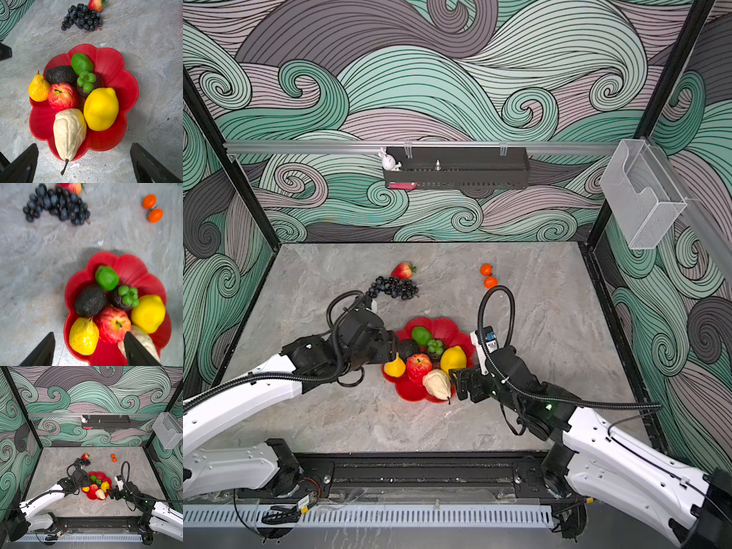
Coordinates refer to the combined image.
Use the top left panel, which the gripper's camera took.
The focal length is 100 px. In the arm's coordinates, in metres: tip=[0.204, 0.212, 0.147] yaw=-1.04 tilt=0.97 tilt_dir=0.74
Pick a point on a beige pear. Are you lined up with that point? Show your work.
Beige pear: at (69, 131)
Where the gripper would land if lowered vertically: (99, 147)
Gap right in the image ≈ -0.046 m
Gap up in the image ≈ 0.022 m
Image right, in the arm's axes = (cos(yaw), sin(yaw)) = (cos(-1.04), sin(-1.04)) = (0.506, -0.862)
Image up, in the arm's axes = (-sin(yaw), cos(yaw)) = (0.862, 0.506)
Move = gap right · image right + gap up · image up = -0.046 · (0.506, -0.862) + 0.022 · (0.862, 0.506) = (-0.004, 0.051) m
Target = tip + move = (0.204, 0.212) + (-0.004, 0.051) = (0.200, 0.263) m
Length of the move = √((-0.004)² + 0.051²) = 0.051 m
Lined up (within 0.02 m)? 0.051 ≥ 0.02, so no
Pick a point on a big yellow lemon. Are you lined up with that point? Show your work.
Big yellow lemon: at (101, 109)
Where the gripper would land if lowered vertically: (99, 147)
Gap right in the image ≈ 0.011 m
Gap up in the image ≈ 0.054 m
Image right, in the arm's axes = (cos(yaw), sin(yaw)) = (cos(-1.04), sin(-1.04)) = (0.506, -0.862)
Image up, in the arm's axes = (-sin(yaw), cos(yaw)) = (0.862, 0.506)
Move = gap right · image right + gap up · image up = 0.011 · (0.506, -0.862) + 0.054 · (0.862, 0.506) = (0.052, 0.018) m
Target = tip + move = (0.204, 0.212) + (0.052, 0.018) = (0.256, 0.230) m
Length of the move = √(0.052² + 0.018²) = 0.055 m
Lined up (within 0.02 m)? 0.055 ≥ 0.02, so no
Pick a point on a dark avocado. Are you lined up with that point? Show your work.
Dark avocado: at (60, 74)
Where the gripper would land if lowered vertically: (99, 147)
Gap right in the image ≈ -0.085 m
Gap up in the image ≈ 0.151 m
Image right, in the arm's axes = (cos(yaw), sin(yaw)) = (cos(-1.04), sin(-1.04)) = (0.506, -0.862)
Image up, in the arm's axes = (-sin(yaw), cos(yaw)) = (0.862, 0.506)
Move = gap right · image right + gap up · image up = -0.085 · (0.506, -0.862) + 0.151 · (0.862, 0.506) = (0.087, 0.150) m
Target = tip + move = (0.204, 0.212) + (0.087, 0.150) = (0.291, 0.362) m
Length of the move = √(0.087² + 0.150²) = 0.173 m
Lined up (within 0.02 m)? 0.173 ≥ 0.02, so no
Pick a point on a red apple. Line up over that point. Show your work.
Red apple: at (62, 96)
Where the gripper would land if lowered vertically: (99, 147)
Gap right in the image ≈ -0.067 m
Gap up in the image ≈ 0.088 m
Image right, in the arm's axes = (cos(yaw), sin(yaw)) = (cos(-1.04), sin(-1.04)) = (0.506, -0.862)
Image up, in the arm's axes = (-sin(yaw), cos(yaw)) = (0.862, 0.506)
Move = gap right · image right + gap up · image up = -0.067 · (0.506, -0.862) + 0.088 · (0.862, 0.506) = (0.042, 0.102) m
Target = tip + move = (0.204, 0.212) + (0.042, 0.102) = (0.246, 0.314) m
Length of the move = √(0.042² + 0.102²) = 0.110 m
Lined up before the move (within 0.02 m)? 0.110 ≥ 0.02, so no
